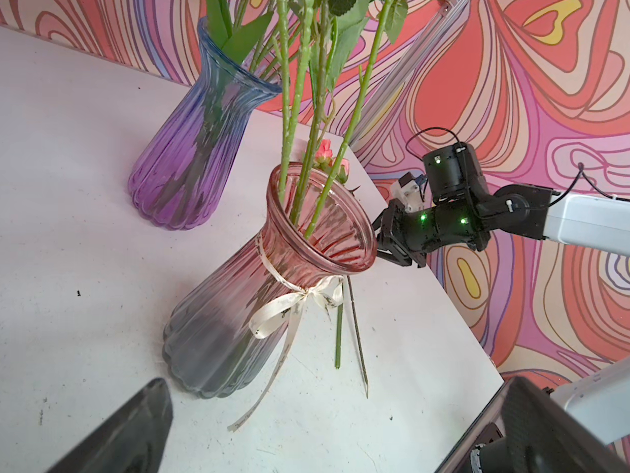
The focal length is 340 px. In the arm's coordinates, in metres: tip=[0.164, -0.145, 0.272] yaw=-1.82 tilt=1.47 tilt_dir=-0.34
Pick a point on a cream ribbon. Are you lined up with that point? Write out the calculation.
Cream ribbon: at (285, 308)
Going straight down, the gripper lands: below the picture
Gap right in the picture ~ 0.040 m
Gap up in the picture ~ 0.123 m
Picture right, in the arm's axes = (cos(yaw), sin(yaw)) = (cos(-1.82), sin(-1.82)) = (-0.247, -0.969)
Picture up, in the arm's axes = (-sin(yaw), cos(yaw)) = (0.969, -0.247)
Move = gap right * picture right + gap up * picture up = 0.040 * (-0.247, -0.969) + 0.123 * (0.969, -0.247) = (0.109, -0.069) m
New position = tip + move = (0.164, -0.145) + (0.109, -0.069) = (0.273, -0.214) m
Length of the move = sqrt(0.109**2 + (-0.069)**2) = 0.129 m
Lined up (within 0.02 m)? 0.129 >= 0.02, so no
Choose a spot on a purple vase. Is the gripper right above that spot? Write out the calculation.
Purple vase: at (183, 166)
Going straight down, the gripper lands: below the picture
Gap right in the picture ~ -0.076 m
Gap up in the picture ~ 0.289 m
Picture right, in the arm's axes = (cos(yaw), sin(yaw)) = (cos(-1.82), sin(-1.82)) = (-0.247, -0.969)
Picture up, in the arm's axes = (-sin(yaw), cos(yaw)) = (0.969, -0.247)
Move = gap right * picture right + gap up * picture up = -0.076 * (-0.247, -0.969) + 0.289 * (0.969, -0.247) = (0.299, 0.002) m
New position = tip + move = (0.164, -0.145) + (0.299, 0.002) = (0.463, -0.143) m
Length of the move = sqrt(0.299**2 + 0.002**2) = 0.299 m
Lined up (within 0.02 m)? 0.299 >= 0.02, so no
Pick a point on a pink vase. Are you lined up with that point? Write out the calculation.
Pink vase: at (214, 355)
Going straight down, the gripper lands: below the picture
Gap right in the picture ~ 0.024 m
Gap up in the picture ~ 0.124 m
Picture right, in the arm's axes = (cos(yaw), sin(yaw)) = (cos(-1.82), sin(-1.82)) = (-0.247, -0.969)
Picture up, in the arm's axes = (-sin(yaw), cos(yaw)) = (0.969, -0.247)
Move = gap right * picture right + gap up * picture up = 0.024 * (-0.247, -0.969) + 0.124 * (0.969, -0.247) = (0.114, -0.054) m
New position = tip + move = (0.164, -0.145) + (0.114, -0.054) = (0.278, -0.199) m
Length of the move = sqrt(0.114**2 + (-0.054)**2) = 0.126 m
Lined up (within 0.02 m)? 0.126 >= 0.02, so no
